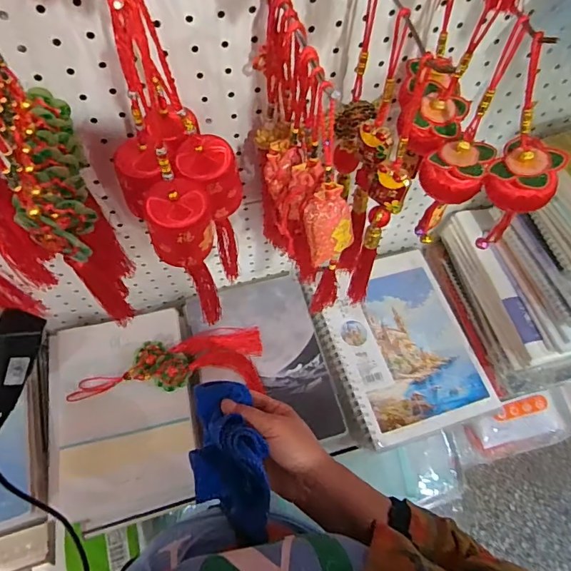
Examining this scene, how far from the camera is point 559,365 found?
673 millimetres

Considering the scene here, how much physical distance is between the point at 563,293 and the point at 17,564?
0.779m

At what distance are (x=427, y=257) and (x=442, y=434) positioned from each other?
328 mm

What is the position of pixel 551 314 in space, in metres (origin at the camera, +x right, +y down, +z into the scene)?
(0.364, 0.040, 0.621)

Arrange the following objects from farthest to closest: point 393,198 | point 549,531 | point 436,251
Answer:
point 549,531 > point 436,251 > point 393,198

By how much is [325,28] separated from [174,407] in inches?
19.35

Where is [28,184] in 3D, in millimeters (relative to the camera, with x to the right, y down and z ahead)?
(-169, -67, 299)

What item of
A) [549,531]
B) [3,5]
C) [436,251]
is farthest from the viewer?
[549,531]

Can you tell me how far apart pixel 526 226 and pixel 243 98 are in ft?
1.405

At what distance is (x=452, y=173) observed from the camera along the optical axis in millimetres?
377

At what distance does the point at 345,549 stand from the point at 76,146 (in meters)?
0.372

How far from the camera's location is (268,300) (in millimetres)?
706

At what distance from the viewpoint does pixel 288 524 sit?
42.3cm

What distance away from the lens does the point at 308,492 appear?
17.03 inches

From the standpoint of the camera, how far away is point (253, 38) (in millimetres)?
372

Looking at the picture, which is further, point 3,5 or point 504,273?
point 504,273

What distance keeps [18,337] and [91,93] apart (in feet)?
0.694

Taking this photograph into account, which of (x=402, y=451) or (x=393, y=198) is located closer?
(x=393, y=198)

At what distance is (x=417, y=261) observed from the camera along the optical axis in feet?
2.488

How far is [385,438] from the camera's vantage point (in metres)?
0.625

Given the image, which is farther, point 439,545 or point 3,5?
point 439,545

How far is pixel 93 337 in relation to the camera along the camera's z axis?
2.195 feet

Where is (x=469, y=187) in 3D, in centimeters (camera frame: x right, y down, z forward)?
(15.5, -8.3, 38.3)
